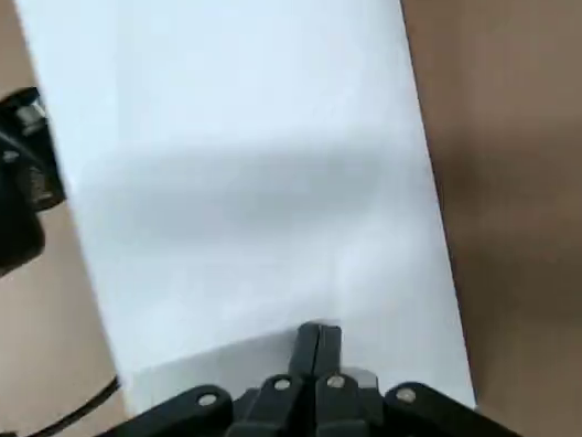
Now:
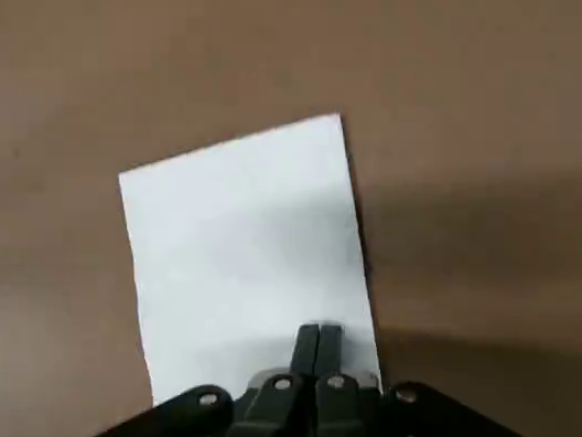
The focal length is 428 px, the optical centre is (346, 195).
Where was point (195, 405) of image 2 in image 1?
on the gripper
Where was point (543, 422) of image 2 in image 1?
[551, 187]
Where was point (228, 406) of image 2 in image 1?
on the gripper
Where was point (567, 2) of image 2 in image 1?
out of view
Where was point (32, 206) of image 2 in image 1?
hidden
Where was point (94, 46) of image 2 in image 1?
out of view
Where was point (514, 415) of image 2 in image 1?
[530, 188]
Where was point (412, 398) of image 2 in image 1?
on the gripper
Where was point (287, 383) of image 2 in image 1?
on the gripper
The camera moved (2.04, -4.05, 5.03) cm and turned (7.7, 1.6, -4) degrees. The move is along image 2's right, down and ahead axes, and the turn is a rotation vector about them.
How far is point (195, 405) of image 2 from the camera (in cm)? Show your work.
Same point in image 1: it moves with the camera, so can't triangulate
Depth: about 9.9 cm
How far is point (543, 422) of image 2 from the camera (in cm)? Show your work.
Same point in image 1: (551, 187)
Lens distortion: small
Without the rotation = (551, 187) rotated by (-7.7, -1.6, 4) degrees = (536, 258)
Disparity in y = 258 - 422 = -164 px
Pixels from centre = 258 - 195 = 63 px
Depth = (focal length * move down - pixels from centre * move ahead) / disparity = (428 * (-4.05) - 63 * 5.03) / (-164) = (-1733.4 - 316.89) / (-164) = -2050.29 / (-164) = 12.5 cm
